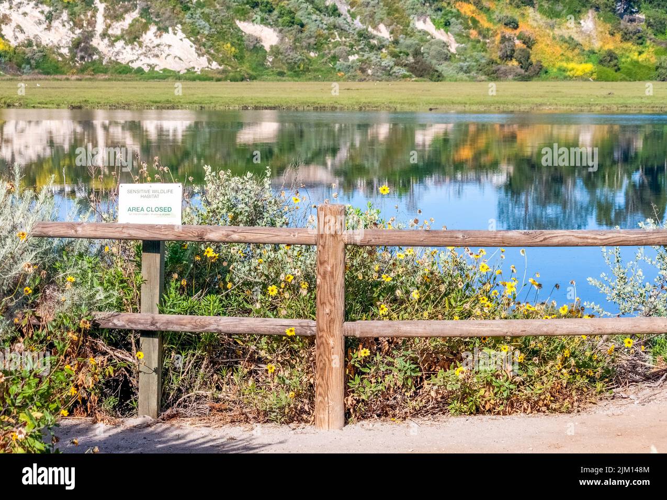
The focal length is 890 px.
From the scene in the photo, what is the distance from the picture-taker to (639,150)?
33.2 metres

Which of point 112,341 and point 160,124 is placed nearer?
point 112,341

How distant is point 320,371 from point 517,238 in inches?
65.6

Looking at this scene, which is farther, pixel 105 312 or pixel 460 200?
pixel 460 200

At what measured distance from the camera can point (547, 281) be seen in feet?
41.1

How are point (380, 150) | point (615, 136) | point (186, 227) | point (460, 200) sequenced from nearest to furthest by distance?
1. point (186, 227)
2. point (460, 200)
3. point (380, 150)
4. point (615, 136)

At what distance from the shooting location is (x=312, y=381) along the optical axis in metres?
6.75

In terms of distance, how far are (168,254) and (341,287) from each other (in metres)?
1.96

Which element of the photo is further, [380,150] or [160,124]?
[160,124]

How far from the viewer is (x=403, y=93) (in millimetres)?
71923

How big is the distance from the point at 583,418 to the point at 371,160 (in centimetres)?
2202

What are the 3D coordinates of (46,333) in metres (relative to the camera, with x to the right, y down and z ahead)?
(-2.15, 0.63, 6.73)

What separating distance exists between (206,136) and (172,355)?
2959 cm

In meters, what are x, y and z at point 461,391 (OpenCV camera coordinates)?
(0.97, 1.08, 6.80)

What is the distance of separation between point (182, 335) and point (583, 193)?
17.2 m

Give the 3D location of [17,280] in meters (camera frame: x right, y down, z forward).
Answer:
(-2.40, 0.23, 6.81)

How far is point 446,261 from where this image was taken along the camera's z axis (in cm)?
782

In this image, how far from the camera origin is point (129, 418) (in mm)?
6778

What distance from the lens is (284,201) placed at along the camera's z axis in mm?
9251

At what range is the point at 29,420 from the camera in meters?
4.12

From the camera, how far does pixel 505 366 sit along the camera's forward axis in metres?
6.82

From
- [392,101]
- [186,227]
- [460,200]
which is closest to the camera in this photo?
[186,227]

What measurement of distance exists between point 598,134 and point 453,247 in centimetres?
3456
